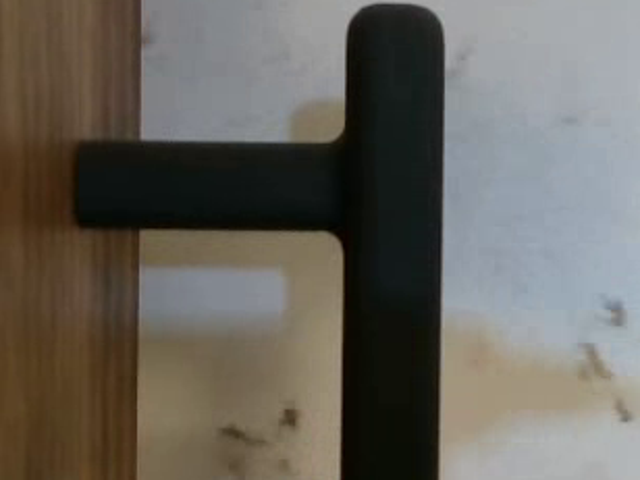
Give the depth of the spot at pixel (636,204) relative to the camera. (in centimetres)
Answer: Somewhere near 25.6 cm.
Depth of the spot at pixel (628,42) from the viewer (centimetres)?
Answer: That's 25.8 cm.
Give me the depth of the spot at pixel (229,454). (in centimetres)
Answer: Roughly 25.9 cm from the viewpoint.
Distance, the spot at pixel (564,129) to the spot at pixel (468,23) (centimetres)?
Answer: About 2.9 cm.
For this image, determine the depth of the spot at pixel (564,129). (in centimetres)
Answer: 25.8 cm or so.
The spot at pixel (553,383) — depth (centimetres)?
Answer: Estimated at 25.6 cm.
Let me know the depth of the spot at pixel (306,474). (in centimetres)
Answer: Estimated at 25.8 cm.
